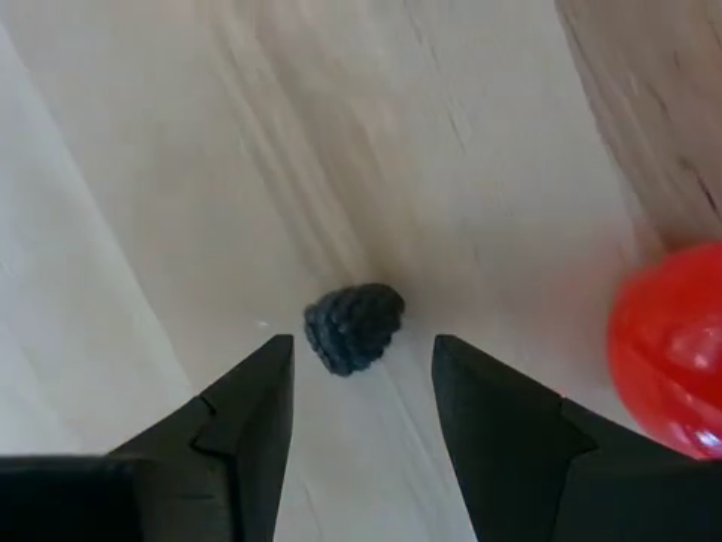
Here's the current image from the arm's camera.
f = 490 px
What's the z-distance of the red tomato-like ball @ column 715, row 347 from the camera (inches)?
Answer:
4.5 in
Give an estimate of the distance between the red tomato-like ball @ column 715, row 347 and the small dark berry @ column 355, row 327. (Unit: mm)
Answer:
82 mm
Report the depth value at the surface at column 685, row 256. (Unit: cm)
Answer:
12.2 cm
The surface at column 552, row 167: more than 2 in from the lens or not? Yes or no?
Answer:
yes
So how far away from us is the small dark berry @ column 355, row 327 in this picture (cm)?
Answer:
12.6 cm
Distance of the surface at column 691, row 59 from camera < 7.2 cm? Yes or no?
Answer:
no
